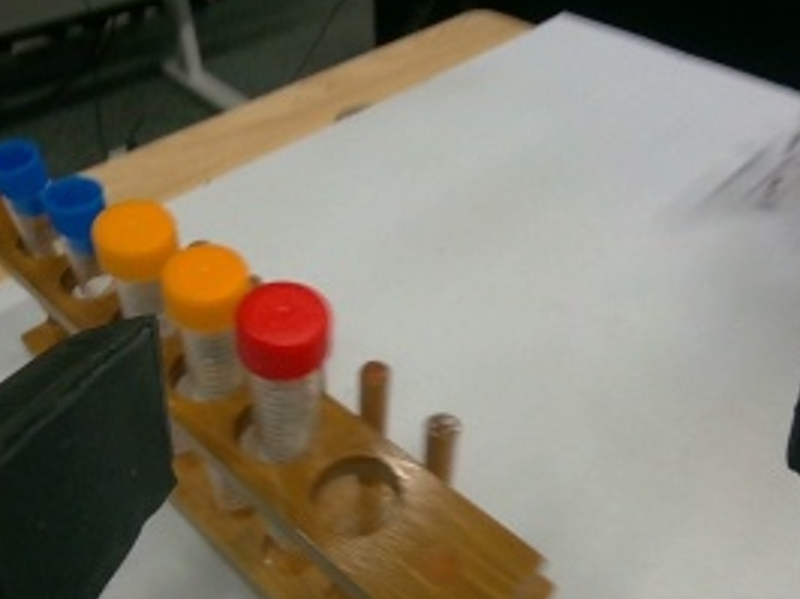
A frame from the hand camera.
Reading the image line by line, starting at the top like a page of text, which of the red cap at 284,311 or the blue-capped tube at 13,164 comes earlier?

The blue-capped tube.

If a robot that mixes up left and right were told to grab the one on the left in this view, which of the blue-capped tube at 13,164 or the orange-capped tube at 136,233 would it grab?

The orange-capped tube.

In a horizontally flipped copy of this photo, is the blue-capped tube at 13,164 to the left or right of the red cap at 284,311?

Right.

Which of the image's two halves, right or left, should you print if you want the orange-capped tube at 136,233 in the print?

Left.

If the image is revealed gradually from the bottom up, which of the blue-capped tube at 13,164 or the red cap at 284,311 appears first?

The red cap.

